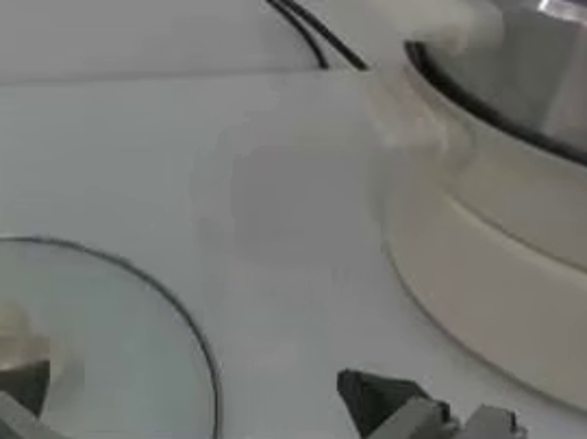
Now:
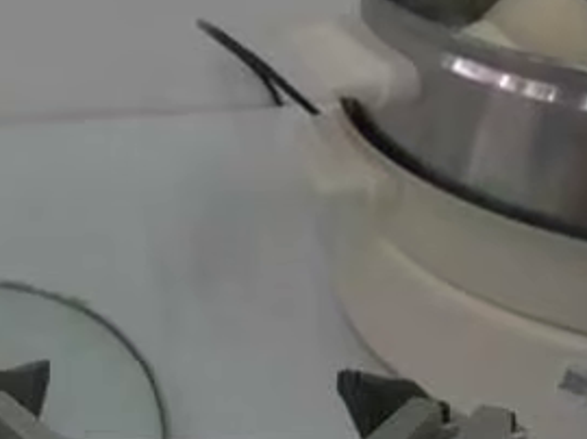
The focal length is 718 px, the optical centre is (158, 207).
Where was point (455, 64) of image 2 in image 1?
[541, 3]
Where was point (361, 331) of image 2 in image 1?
[418, 295]
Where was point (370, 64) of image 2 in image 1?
[448, 5]
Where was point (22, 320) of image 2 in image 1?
[67, 277]
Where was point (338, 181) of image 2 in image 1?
[404, 134]
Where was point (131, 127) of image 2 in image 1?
[174, 89]
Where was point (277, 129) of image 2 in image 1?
[329, 87]
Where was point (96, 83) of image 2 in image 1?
[139, 44]
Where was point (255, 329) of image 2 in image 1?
[306, 291]
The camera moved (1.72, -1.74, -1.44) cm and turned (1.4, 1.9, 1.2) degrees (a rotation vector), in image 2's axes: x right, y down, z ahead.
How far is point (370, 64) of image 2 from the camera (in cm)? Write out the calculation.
Match in image 1: (448, 5)
Lens distortion: small
Corrected for the turn = (448, 5) rotated by (-1.4, -1.9, -1.2) degrees = (415, 21)
Shift in x = 415 - 370 = 45 px
Pixels from centre = 415 - 158 = 257 px
Depth = (focal length * move right - pixels from centre * move ahead) / shift = (718 * 1.72 - 257 * (-1.44)) / 45 = (1234.96 - (-370.08)) / 45 = 1605.04 / 45 = 35.7 cm
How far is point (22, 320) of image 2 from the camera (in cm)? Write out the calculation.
Match in image 1: (67, 277)
Lens distortion: small
Corrected for the turn = (67, 277) rotated by (-1.4, -1.9, -1.2) degrees = (44, 297)
Shift in y = 297 - 320 = -23 px
Pixels from centre = 297 - 207 = 90 px
Depth = (focal length * move down - pixels from centre * move ahead) / shift = (718 * (-1.74) - 90 * (-1.44)) / (-23) = (-1249.32 - (-129.6)) / (-23) = -1119.72 / (-23) = 48.7 cm
